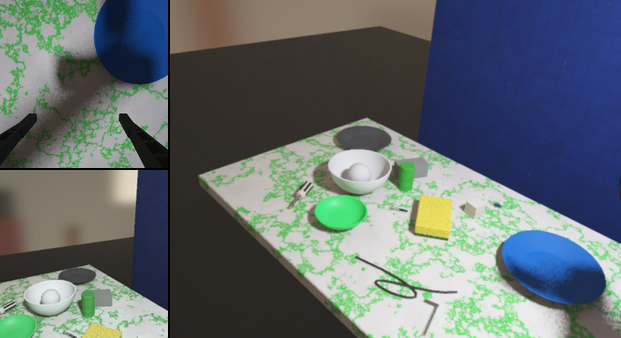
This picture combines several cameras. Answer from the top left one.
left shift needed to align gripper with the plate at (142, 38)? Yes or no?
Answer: No.
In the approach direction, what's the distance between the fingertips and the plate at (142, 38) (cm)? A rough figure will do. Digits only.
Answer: 13
